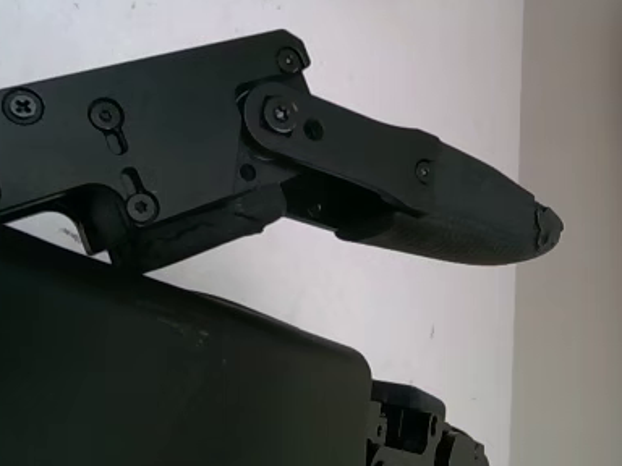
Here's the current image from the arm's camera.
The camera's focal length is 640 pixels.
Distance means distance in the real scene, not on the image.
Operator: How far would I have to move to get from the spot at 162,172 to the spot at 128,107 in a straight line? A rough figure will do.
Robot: Straight line: 1 cm.
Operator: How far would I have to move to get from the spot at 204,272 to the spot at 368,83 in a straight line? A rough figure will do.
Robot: Straight line: 19 cm.
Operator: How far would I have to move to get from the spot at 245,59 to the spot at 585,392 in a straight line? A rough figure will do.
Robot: Straight line: 81 cm.
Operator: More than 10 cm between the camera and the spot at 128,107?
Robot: No.
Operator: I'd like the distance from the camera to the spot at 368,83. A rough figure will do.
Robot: It's about 39 cm away.
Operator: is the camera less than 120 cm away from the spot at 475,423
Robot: Yes.
